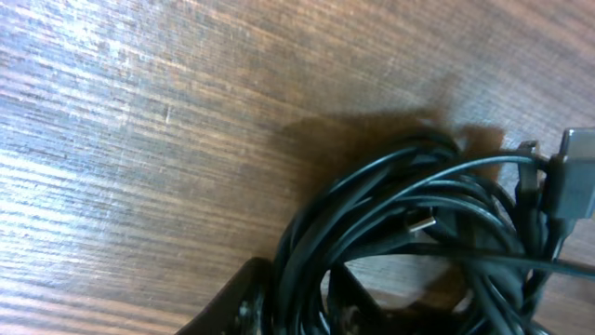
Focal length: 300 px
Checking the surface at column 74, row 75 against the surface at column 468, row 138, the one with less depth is the surface at column 74, row 75.
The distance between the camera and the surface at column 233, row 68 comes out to 7.6cm.
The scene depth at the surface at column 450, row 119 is 9.2cm.
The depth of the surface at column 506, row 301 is 9.8cm.
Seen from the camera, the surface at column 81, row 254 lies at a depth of 8.5cm.
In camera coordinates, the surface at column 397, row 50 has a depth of 8.2cm.
